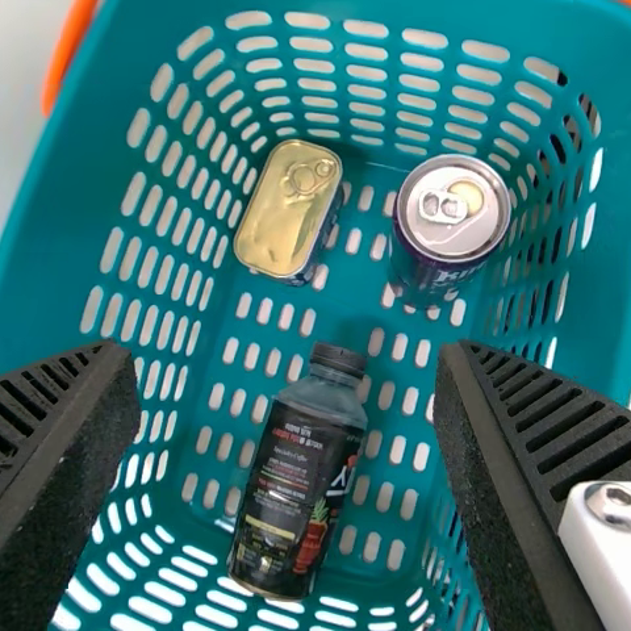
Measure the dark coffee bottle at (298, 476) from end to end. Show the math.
Actual size ~ 16.1 cm
Edge pixels: (261, 594), (340, 348)
Apparent size = sqrt((340 - 261)**2 + (594 - 348)**2) = 258 px
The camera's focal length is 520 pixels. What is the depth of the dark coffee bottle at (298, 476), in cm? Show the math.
Distance = focal length * actual size / apparent size = 520 * 16.1 / 258 = 32.4 cm
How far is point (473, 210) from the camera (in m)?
0.248
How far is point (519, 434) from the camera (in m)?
0.087
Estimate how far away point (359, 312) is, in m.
0.402
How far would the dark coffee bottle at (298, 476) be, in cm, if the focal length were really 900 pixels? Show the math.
Distance = focal length * actual size / apparent size = 900 * 16.1 / 258 = 56.2 cm
